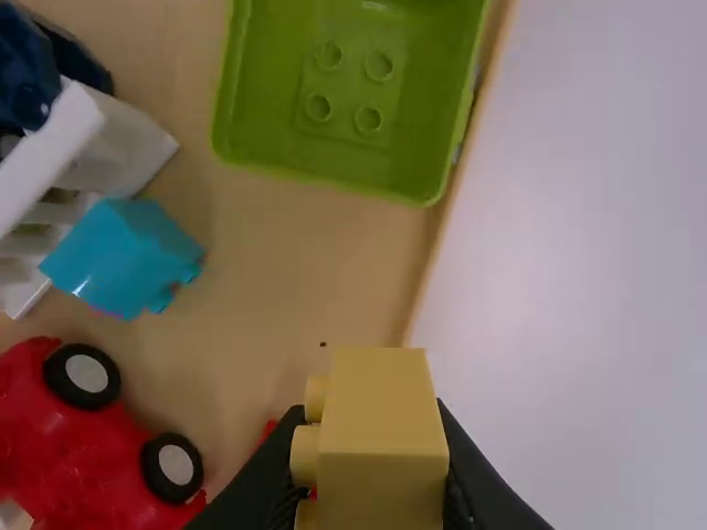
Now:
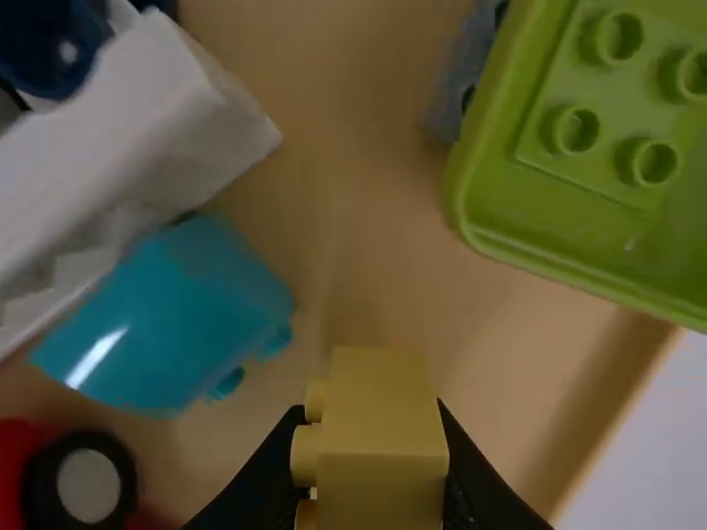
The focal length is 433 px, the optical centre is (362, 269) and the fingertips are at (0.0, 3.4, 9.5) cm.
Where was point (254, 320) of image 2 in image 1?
[169, 260]
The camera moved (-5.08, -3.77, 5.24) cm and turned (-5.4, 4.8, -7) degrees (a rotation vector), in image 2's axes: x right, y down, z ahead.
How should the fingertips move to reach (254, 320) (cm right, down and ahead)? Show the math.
Same point in image 1: (169, 260)
Lens distortion: small
Without the rotation = (169, 260) rotated by (5.4, -4.8, 7) degrees = (127, 191)
Shift in y = 191 - 320 = -129 px
Pixels from centre = 191 - 269 = -78 px
Depth = (focal length * move down - pixels from centre * move ahead) / shift = (433 * (-3.77) - (-78) * 5.24) / (-129) = (-1632.41 - (-408.72)) / (-129) = -1223.69 / (-129) = 9.5 cm
Right of the camera = (x - centre x) * depth / focal length = (254 - 362) * 9.5 / 433 = -2.4 cm
Down from the camera = (y - centre y) * depth / focal length = (320 - 269) * 9.5 / 433 = 1.1 cm
From the fingertips = (right, down, depth) - fingertips = (-2.4, 1.1, 9.5) - (0.0, 3.4, 9.5) = (-2.4, -2.3, 0.0) cm
Would the fingertips close on that exact spot? no
